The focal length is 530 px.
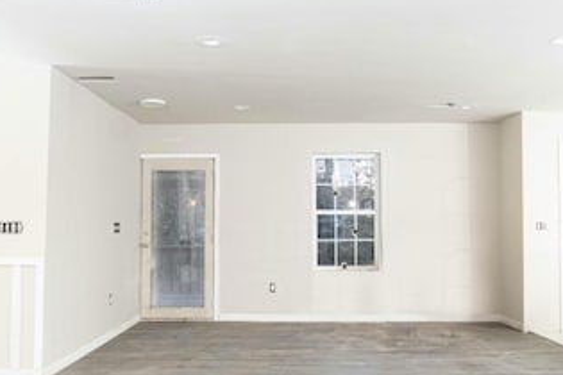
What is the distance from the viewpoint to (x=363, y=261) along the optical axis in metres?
6.71

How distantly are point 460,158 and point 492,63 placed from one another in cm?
261

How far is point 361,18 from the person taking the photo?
3219 millimetres

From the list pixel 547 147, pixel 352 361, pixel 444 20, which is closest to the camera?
pixel 444 20

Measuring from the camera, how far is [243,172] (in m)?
6.76

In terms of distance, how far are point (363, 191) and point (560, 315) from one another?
8.77 feet

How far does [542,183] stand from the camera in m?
5.82

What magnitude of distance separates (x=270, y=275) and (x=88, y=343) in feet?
7.74

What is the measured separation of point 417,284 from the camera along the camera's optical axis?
6.52 meters

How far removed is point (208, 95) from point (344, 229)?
2573 millimetres

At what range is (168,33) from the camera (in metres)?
3.53

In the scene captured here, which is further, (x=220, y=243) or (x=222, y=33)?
(x=220, y=243)

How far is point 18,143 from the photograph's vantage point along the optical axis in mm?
4295

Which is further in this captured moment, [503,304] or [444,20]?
[503,304]

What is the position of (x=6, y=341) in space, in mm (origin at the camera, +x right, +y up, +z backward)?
(-2142, -1215, -4207)

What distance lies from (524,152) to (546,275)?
1.41m

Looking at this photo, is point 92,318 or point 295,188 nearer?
point 92,318

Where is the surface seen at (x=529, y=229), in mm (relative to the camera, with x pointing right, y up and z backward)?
(2807, -476, -5794)

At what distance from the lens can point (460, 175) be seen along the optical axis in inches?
258

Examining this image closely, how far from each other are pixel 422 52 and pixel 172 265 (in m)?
4.27

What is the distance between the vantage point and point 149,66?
432 cm

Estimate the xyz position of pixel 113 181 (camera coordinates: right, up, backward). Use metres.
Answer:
(-1.83, 0.06, -5.91)

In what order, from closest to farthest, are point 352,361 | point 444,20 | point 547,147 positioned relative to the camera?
point 444,20 < point 352,361 < point 547,147
